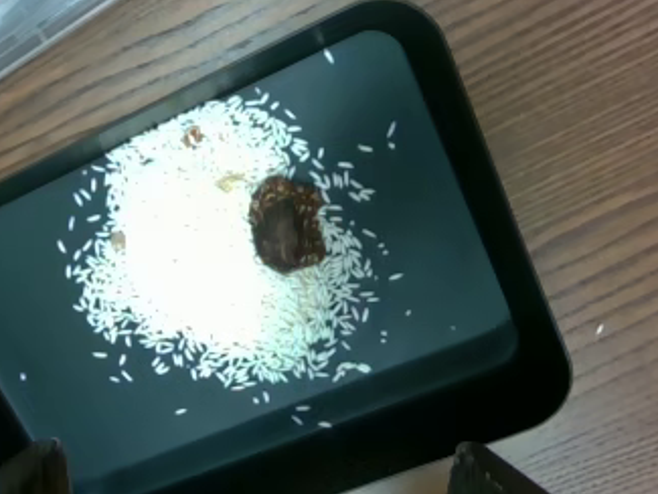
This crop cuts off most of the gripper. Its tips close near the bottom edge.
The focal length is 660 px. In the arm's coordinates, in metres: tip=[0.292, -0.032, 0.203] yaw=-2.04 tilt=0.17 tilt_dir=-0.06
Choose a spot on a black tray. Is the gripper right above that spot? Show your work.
Black tray: pixel (187, 474)
Spot straight below the gripper: (289, 190)
Gap right in the image ~ -0.050 m
Gap up in the image ~ -0.153 m
Image right, in the arm's axes = (cos(yaw), sin(yaw)) = (cos(-2.04), sin(-2.04)) = (-0.452, -0.892)
Image up, in the arm's axes = (-sin(yaw), cos(yaw)) = (0.892, -0.452)
Move = gap right * image right + gap up * image up = -0.050 * (-0.452, -0.892) + (-0.153) * (0.892, -0.452) = (-0.114, 0.114) m
New position = tip + move = (0.292, -0.032) + (-0.114, 0.114) = (0.178, 0.082) m
Length of the move = sqrt((-0.114)**2 + 0.114**2) = 0.161 m
Lined up (within 0.02 m)? 0.161 >= 0.02, so no
